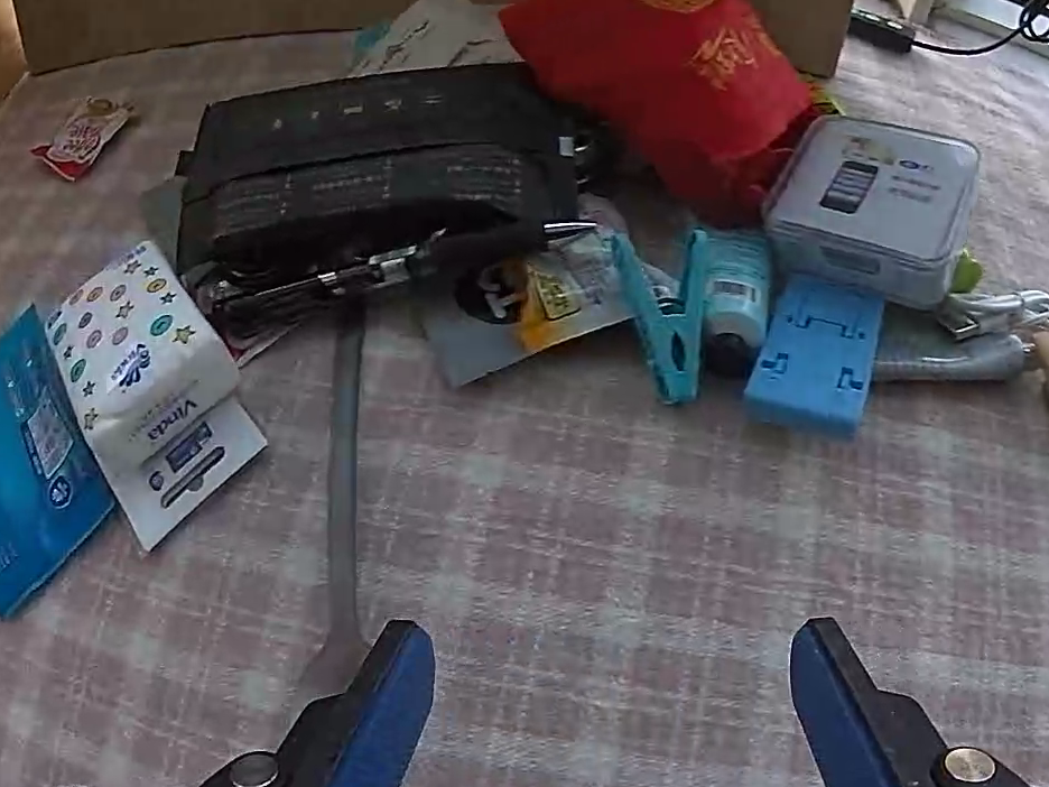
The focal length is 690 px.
### With the origin at the white tissue pack and x increasing to the left in the image, is the black pouch seen at (381, 160)'s x coordinate negative or positive?
negative

### If the grey strip is nudged a bit to the left in the camera view, does the horizontal gap between it and the white tissue pack shrink?
yes

### Treated as a south-up map, would the white tissue pack lie to the south of the black pouch seen at (381, 160)?
no

### With x growing to the right, is centre_x minus the grey strip's x less than zero?
no

